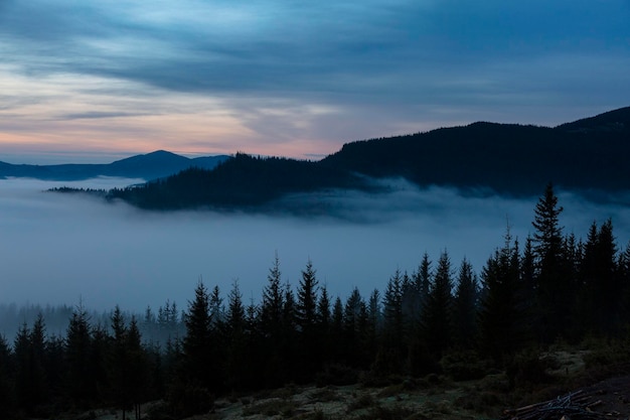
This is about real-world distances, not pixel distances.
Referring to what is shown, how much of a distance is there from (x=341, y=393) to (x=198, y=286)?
21059mm

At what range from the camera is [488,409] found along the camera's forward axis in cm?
1605

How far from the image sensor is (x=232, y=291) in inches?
1700

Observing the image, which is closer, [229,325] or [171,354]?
[229,325]

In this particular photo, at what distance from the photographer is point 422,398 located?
63.5ft

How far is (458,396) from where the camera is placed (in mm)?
19016

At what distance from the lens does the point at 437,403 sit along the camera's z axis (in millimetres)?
17938

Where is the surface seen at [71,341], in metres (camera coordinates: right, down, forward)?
(-24.09, 13.07, 50.12)

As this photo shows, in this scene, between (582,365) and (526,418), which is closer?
(526,418)

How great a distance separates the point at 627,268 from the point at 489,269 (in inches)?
1373

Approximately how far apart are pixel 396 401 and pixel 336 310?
82.8 ft

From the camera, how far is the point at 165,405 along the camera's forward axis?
2531 cm

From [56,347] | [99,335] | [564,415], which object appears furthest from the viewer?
[56,347]

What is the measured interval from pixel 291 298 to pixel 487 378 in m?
26.9

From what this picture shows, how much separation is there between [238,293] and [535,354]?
27398mm

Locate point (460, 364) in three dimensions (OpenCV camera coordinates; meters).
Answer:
(6.82, 7.22, 23.70)

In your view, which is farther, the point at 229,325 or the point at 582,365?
the point at 229,325

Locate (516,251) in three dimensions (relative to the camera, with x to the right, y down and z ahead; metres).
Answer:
(21.62, 4.42, 54.19)

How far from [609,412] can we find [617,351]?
24.5ft

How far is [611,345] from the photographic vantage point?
22.2 metres

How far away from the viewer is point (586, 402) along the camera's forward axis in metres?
14.1

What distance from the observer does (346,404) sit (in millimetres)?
20219

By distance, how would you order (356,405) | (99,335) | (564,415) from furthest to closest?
(99,335) → (356,405) → (564,415)
